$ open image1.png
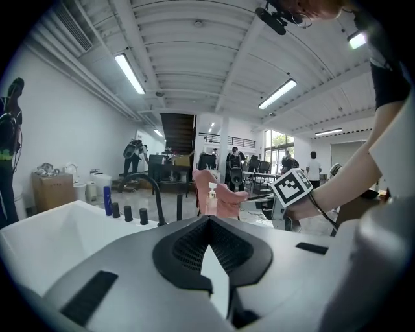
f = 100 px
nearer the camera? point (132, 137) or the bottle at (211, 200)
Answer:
bottle at (211, 200)
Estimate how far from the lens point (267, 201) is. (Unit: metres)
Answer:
0.22
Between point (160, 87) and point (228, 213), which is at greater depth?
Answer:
point (160, 87)
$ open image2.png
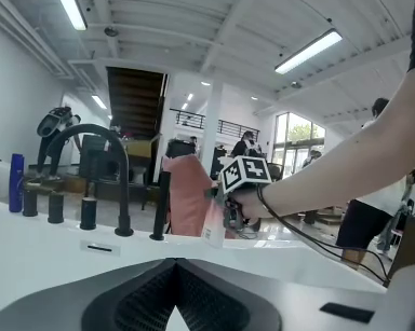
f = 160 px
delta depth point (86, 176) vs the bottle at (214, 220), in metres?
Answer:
1.89
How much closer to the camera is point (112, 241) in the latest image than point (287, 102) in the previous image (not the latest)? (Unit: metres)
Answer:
1.70
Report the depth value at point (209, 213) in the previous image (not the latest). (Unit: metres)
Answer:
0.47
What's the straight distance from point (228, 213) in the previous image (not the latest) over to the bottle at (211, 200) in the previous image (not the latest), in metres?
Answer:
0.92
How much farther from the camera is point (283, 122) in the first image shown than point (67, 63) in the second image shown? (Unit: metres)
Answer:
0.83
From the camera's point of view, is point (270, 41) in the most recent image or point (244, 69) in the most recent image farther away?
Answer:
point (244, 69) in the most recent image
